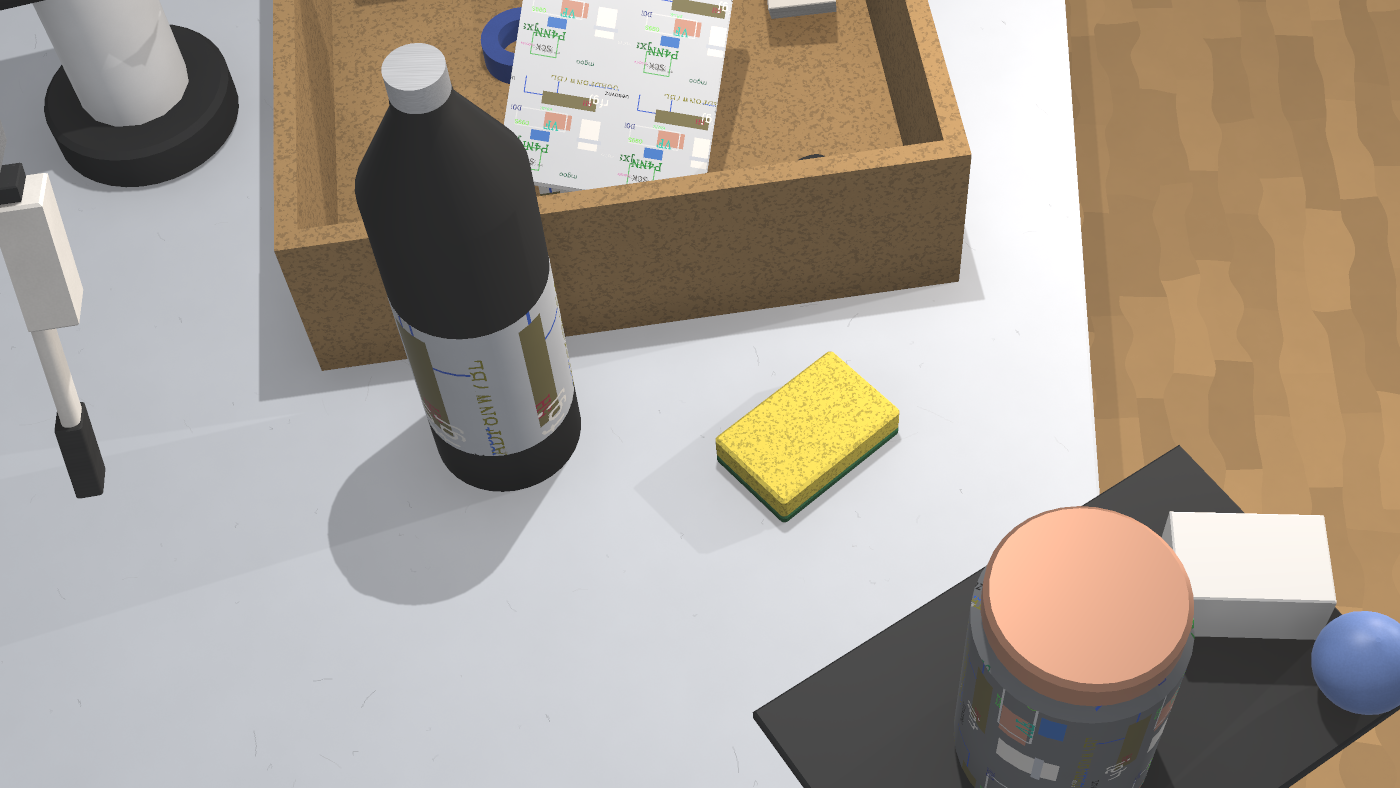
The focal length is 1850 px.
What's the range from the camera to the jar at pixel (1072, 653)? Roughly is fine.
Roughly 611 mm.

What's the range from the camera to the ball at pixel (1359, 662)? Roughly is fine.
Roughly 699 mm.

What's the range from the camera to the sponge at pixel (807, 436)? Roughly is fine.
Roughly 1071 mm.

